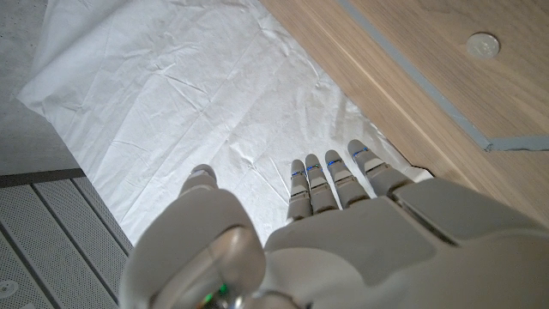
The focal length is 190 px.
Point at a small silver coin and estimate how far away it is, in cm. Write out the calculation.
Location: (482, 45)
Edge pixels: (483, 32), (483, 58)
Span in the image = 58 - 32 = 26 px
Actual span ≈ 2.1 cm
Distance = focal length · actual span / span in the image = 190 · 2.1 / 26 = 15.3 cm
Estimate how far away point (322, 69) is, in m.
0.524
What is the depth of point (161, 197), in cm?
63.6
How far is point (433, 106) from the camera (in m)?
0.265
